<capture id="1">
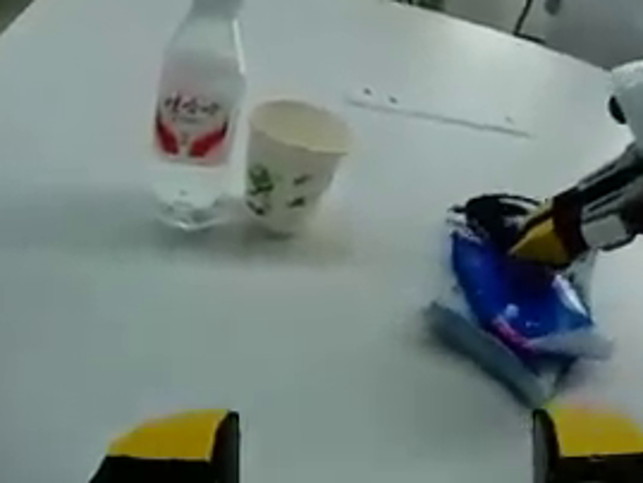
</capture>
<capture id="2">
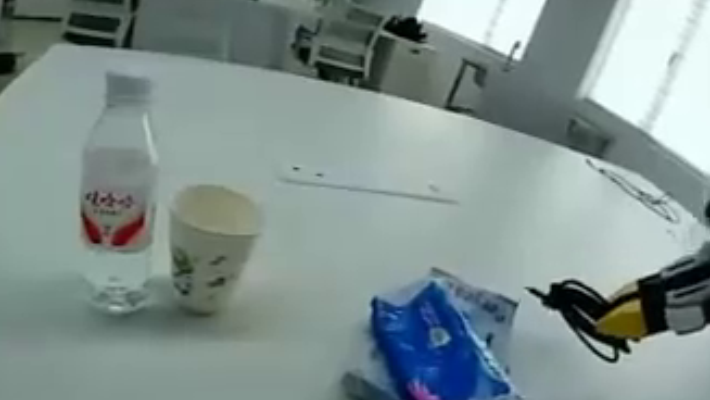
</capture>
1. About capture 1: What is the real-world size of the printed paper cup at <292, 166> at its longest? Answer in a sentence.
Based on the photo, the length of the printed paper cup at <292, 166> is estimated at 0.095 m.
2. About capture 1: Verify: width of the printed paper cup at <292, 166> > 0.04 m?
yes
